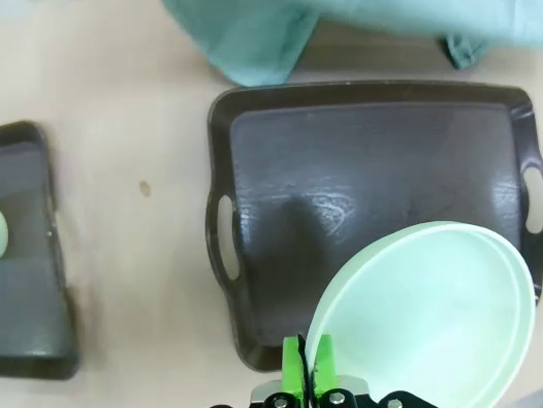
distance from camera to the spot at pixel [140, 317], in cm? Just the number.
36.4
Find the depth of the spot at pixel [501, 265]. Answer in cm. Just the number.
17.3
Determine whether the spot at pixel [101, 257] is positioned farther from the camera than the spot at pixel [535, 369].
no
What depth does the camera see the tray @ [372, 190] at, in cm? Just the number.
40.1
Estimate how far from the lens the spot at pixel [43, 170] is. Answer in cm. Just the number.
33.5
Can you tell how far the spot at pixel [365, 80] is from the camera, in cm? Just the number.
39.2
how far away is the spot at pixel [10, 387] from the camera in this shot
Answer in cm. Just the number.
32.8
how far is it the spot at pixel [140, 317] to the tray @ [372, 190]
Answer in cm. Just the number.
28.4
